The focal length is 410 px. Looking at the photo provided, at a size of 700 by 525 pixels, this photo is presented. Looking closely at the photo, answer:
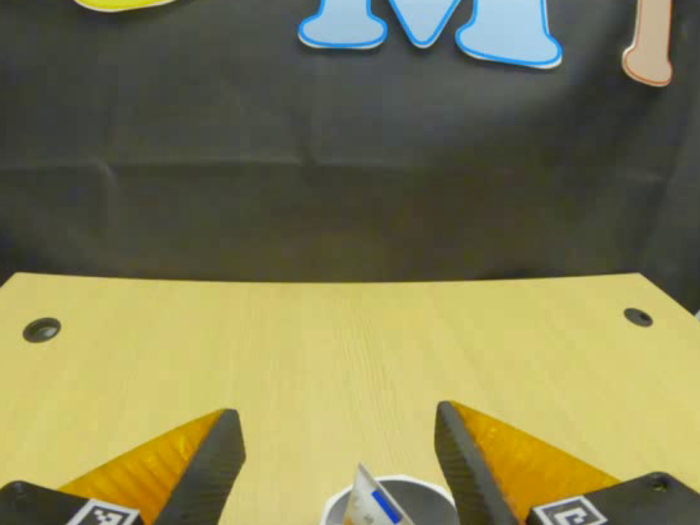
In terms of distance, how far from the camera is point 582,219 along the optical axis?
691 millimetres

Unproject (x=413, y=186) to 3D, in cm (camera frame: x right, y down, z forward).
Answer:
(10.3, -13.8, 63.1)

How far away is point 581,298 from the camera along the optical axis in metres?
0.642

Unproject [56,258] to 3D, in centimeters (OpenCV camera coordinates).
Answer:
(-54.5, 0.0, 60.7)

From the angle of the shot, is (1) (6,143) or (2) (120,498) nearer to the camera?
(2) (120,498)

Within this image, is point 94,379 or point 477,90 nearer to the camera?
point 94,379

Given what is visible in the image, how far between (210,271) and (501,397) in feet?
1.642

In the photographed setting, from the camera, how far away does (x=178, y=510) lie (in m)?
0.076

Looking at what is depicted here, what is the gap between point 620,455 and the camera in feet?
1.038

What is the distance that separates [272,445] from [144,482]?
0.288 meters

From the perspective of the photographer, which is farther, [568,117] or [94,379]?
[568,117]

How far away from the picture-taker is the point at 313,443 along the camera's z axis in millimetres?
351

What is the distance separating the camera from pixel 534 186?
2.134ft

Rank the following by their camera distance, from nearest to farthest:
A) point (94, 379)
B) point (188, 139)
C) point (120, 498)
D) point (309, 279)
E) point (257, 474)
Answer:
point (120, 498)
point (257, 474)
point (94, 379)
point (188, 139)
point (309, 279)

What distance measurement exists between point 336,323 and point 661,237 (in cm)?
77.7

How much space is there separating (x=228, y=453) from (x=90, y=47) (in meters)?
0.682

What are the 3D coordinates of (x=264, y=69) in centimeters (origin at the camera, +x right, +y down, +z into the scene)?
(-12.6, -32.3, 52.4)

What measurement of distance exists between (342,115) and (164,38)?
0.316m

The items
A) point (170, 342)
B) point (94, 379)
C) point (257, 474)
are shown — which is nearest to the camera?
point (257, 474)

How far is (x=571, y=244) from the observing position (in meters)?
0.715

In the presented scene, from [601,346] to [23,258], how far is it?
102.2cm

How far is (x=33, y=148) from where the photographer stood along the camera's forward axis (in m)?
0.511

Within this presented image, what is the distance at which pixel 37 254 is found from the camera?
0.597 meters
